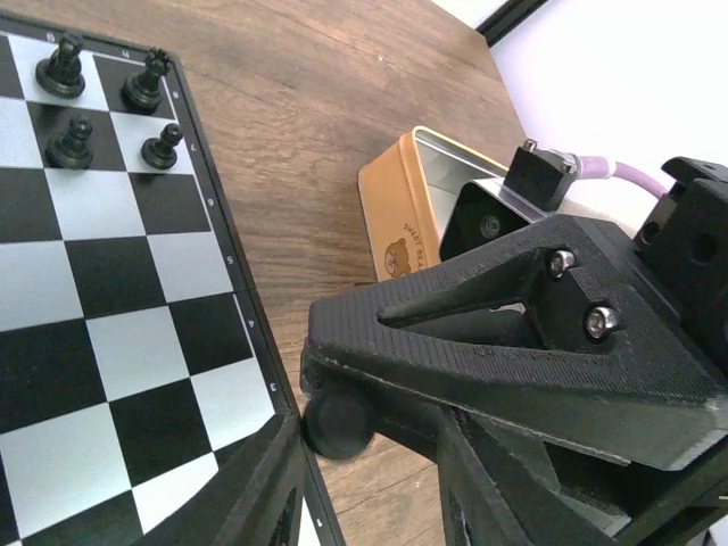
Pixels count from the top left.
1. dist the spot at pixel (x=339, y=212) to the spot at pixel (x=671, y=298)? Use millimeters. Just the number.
235
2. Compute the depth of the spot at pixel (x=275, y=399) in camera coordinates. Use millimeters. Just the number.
207
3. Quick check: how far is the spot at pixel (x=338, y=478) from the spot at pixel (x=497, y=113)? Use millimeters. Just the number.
530
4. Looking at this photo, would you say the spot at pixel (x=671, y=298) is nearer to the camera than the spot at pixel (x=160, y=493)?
Yes
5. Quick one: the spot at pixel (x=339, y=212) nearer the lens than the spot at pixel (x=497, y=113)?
Yes
